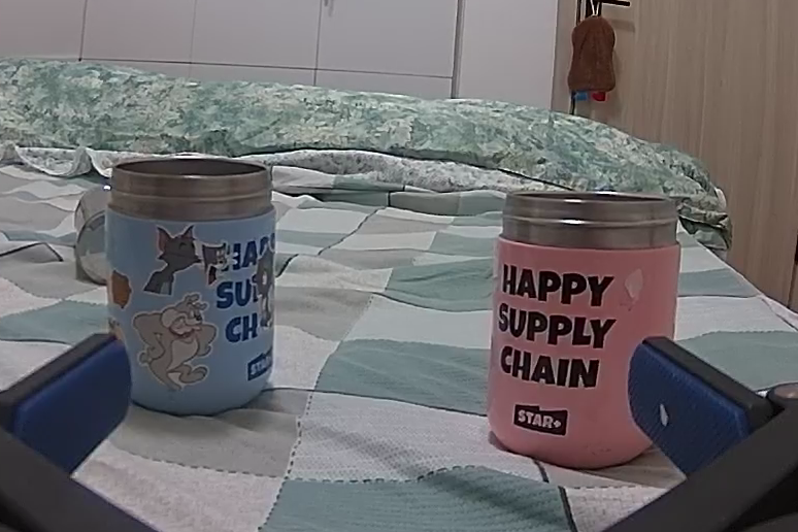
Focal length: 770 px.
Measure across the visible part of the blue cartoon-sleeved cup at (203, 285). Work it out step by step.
True size: about 7.7 cm
Edges: (108, 285), (273, 285)
Apparent size = 273 - 108 = 165 px
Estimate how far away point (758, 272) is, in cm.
226.8
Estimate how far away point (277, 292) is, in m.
0.556
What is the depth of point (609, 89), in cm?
228.9
